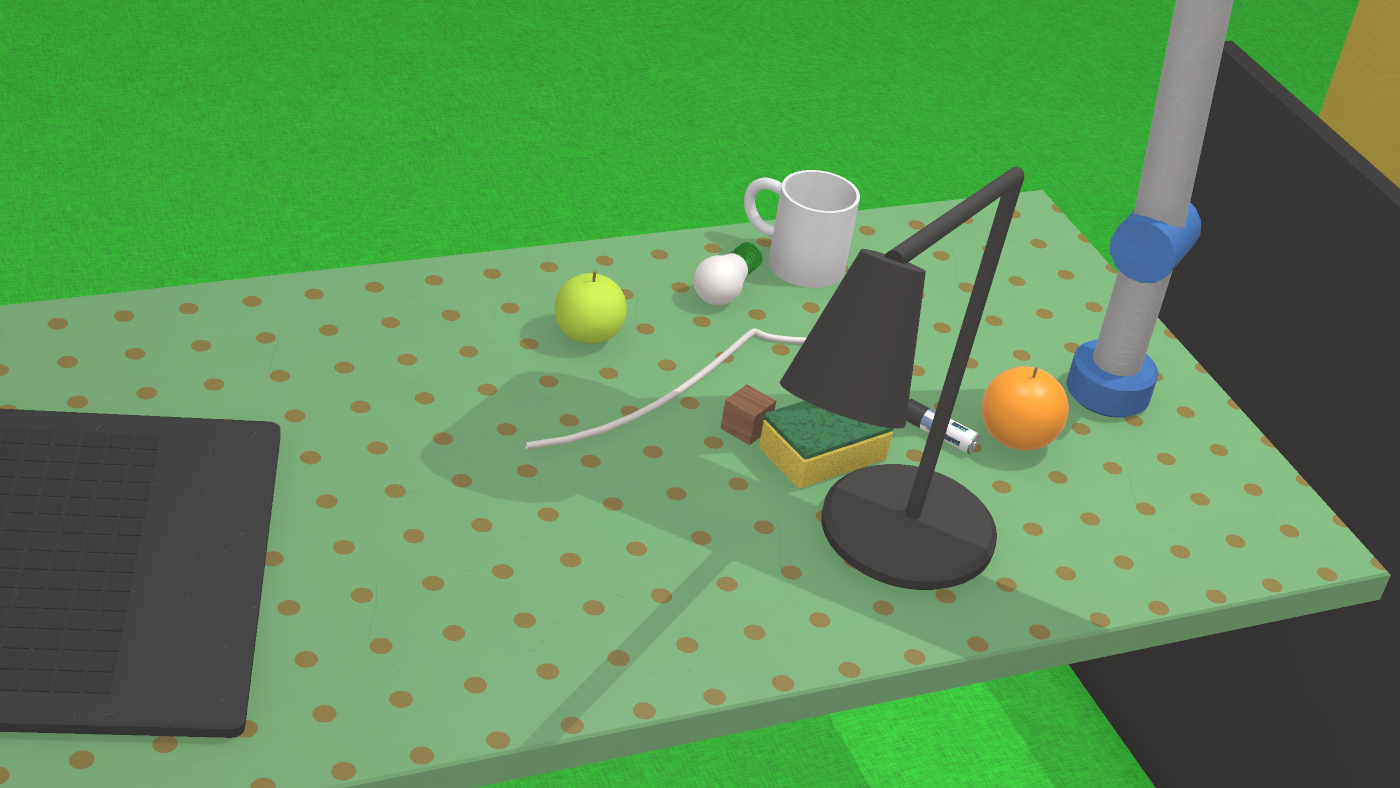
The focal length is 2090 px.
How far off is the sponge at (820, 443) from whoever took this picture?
5.3 ft.

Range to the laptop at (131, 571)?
4.7 ft.

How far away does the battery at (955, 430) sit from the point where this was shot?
5.5 ft.

